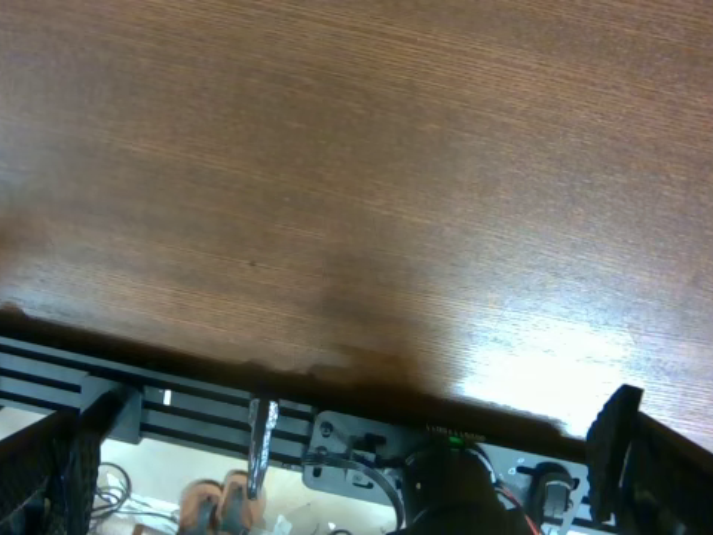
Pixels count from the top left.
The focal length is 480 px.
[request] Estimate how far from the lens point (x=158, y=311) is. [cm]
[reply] 35.4 centimetres
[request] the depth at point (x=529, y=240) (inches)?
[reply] 13.3 inches
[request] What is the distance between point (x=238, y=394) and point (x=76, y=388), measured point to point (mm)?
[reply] 133 millimetres
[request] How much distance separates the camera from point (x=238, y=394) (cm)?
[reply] 36.1 centimetres
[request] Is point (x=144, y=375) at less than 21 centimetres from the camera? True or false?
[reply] false
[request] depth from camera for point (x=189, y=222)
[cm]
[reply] 33.6 centimetres
